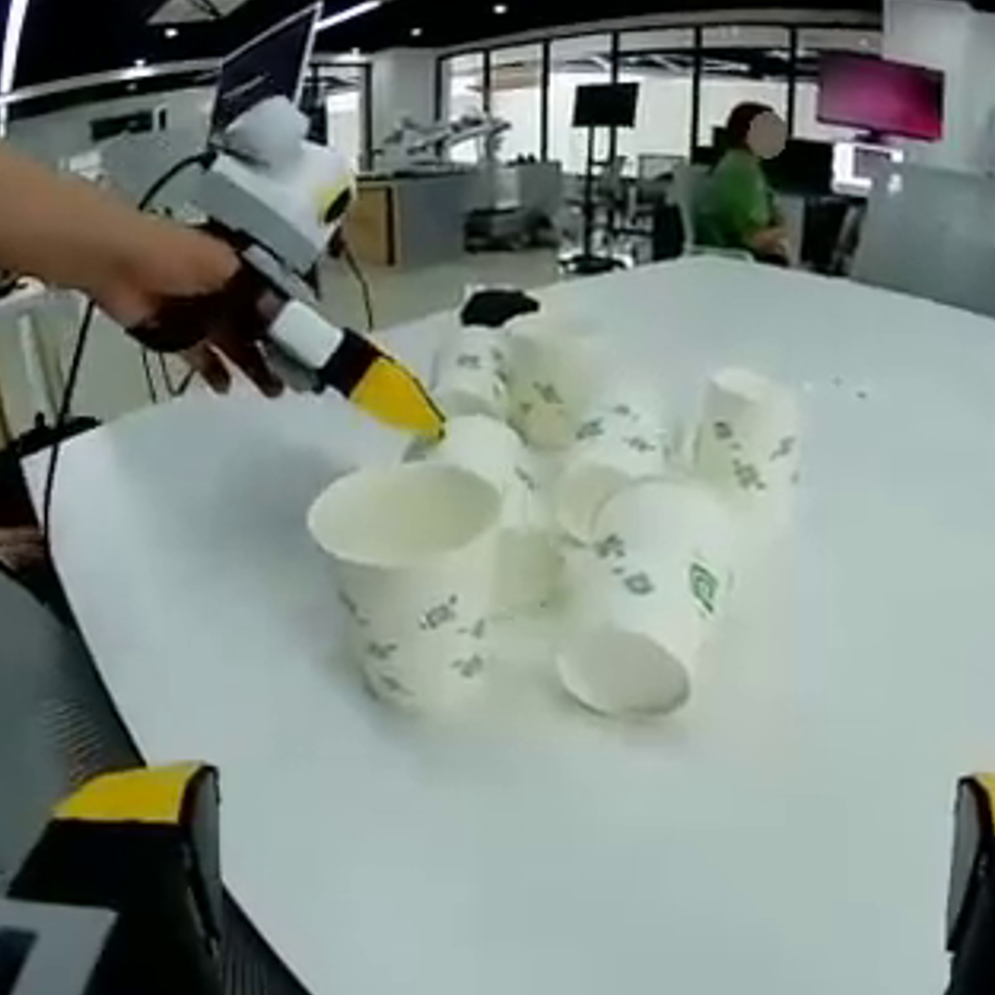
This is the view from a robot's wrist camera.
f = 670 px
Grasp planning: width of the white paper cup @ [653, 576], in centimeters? My estimate is 6 cm.
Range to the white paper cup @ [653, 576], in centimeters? 25 cm from the camera.
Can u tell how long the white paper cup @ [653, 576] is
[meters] It's about 0.10 m long.
